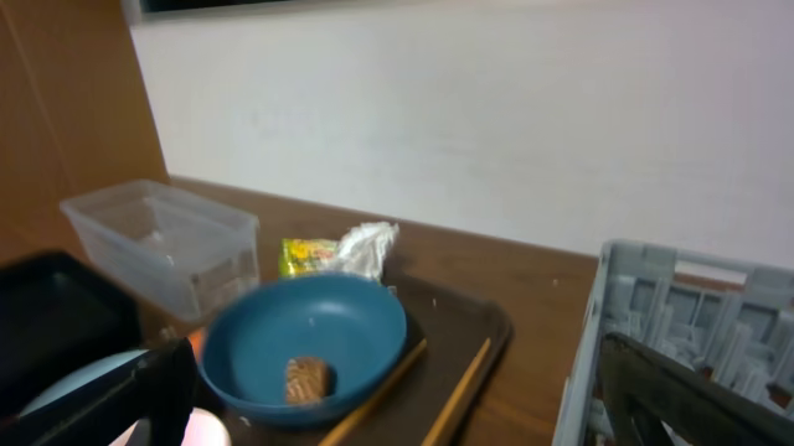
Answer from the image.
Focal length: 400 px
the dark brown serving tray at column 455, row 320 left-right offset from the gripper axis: Right: 7.2 cm
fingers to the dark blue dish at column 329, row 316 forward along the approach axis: 31.7 cm
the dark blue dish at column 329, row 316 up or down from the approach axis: Down
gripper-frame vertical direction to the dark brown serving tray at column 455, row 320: Down
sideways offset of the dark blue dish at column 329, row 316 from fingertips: Left: 7.8 cm
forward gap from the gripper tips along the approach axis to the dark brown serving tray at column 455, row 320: 31.5 cm
